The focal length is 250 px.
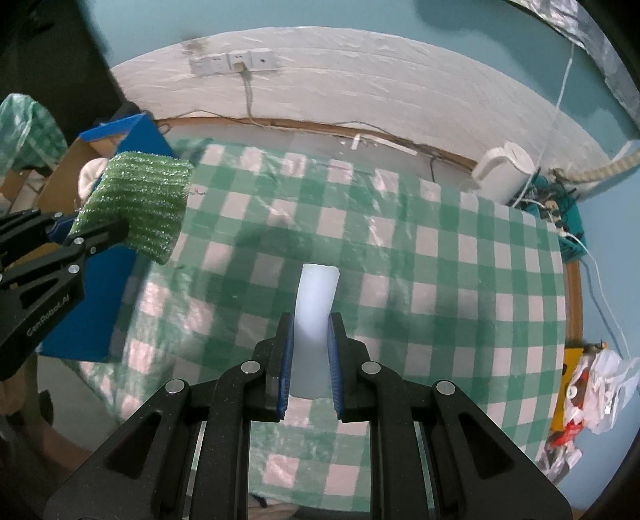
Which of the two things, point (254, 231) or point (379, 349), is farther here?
point (254, 231)

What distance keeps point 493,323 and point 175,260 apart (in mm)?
385

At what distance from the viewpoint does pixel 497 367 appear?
0.21 metres

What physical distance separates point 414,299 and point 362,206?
0.12 meters

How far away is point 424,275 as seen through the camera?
26.0 centimetres

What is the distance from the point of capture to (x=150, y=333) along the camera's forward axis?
0.23m

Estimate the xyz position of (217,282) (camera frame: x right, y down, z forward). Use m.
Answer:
(-0.101, 0.026, 0.257)

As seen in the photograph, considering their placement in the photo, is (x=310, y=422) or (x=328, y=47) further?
(x=328, y=47)

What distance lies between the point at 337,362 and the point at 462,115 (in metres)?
0.84

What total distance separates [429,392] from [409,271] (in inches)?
8.40

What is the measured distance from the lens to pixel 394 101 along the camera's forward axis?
2.051 feet

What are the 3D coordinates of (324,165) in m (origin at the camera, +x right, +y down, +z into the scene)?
(0.018, -0.116, 0.292)

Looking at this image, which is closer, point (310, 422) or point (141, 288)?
point (310, 422)

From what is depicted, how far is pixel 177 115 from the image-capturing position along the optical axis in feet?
2.86

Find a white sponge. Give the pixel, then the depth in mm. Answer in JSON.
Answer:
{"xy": [314, 296], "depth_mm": 112}

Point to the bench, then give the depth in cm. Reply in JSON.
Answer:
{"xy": [459, 280], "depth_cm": 25.4}

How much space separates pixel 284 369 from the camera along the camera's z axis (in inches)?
2.98

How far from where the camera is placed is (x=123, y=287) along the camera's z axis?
0.808 feet

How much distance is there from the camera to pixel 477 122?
565 millimetres
